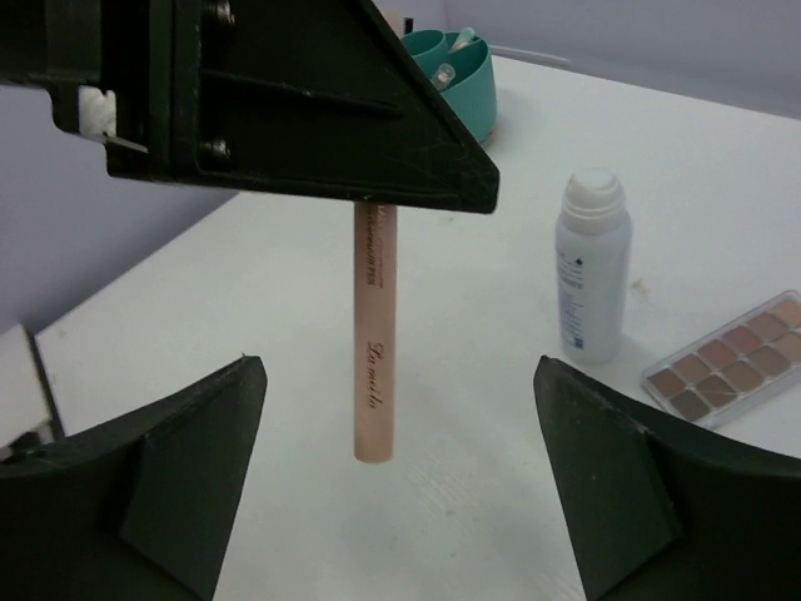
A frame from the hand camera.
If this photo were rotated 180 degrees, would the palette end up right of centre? No.
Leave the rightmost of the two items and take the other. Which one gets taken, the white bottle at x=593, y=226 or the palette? The white bottle.
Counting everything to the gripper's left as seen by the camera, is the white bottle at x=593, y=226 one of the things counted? No.
